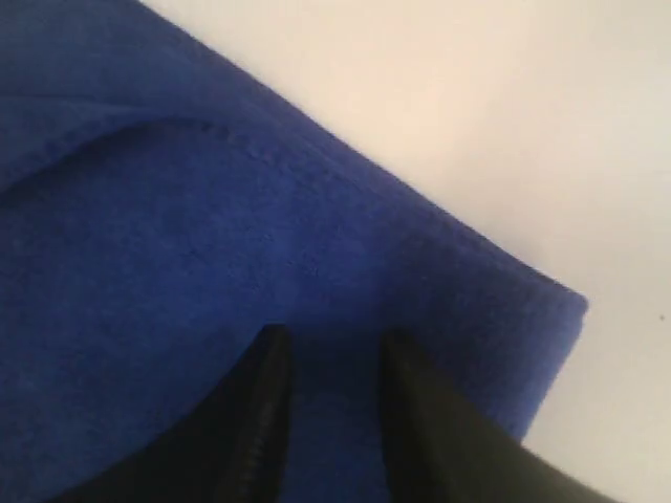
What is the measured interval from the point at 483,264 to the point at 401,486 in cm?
6.2

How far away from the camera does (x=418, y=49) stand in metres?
0.136

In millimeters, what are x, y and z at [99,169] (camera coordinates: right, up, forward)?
(-57, 15, 126)

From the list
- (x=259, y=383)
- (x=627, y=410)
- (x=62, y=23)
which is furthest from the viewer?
(x=627, y=410)

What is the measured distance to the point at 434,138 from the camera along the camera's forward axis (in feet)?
0.447

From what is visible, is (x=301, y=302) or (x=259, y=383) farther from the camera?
(x=301, y=302)

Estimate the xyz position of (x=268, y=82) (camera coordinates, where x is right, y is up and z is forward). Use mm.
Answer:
(-16, 37, 130)

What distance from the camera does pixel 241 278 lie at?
13.1 centimetres

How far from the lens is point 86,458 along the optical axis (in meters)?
0.126

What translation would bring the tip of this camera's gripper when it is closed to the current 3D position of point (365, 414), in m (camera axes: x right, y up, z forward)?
(0.009, -0.016, 0.013)

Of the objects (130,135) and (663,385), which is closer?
(130,135)

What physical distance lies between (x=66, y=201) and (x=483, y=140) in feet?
0.350

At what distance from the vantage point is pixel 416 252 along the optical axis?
134mm

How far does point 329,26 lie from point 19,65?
7.4 centimetres

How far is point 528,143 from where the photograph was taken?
0.460ft

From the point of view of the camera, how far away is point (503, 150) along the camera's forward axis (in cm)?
13.9

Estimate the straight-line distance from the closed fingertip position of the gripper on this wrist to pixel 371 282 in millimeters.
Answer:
25

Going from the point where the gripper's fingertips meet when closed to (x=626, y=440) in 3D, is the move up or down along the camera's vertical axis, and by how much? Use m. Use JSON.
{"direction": "down", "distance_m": 0.027}

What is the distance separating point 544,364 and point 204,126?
0.108 meters

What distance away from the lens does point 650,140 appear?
5.72 inches

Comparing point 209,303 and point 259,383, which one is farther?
point 209,303

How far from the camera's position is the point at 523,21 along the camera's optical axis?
0.140 metres

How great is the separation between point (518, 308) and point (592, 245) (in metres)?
0.029

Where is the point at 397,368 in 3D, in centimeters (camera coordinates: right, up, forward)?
(1.2, -2.6, 9.6)

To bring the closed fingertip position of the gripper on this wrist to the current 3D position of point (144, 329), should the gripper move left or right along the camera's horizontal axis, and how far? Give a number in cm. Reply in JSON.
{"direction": "left", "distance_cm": 4.6}

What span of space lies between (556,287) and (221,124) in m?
0.096

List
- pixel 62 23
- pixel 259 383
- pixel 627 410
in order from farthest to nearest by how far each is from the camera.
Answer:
pixel 627 410 → pixel 62 23 → pixel 259 383
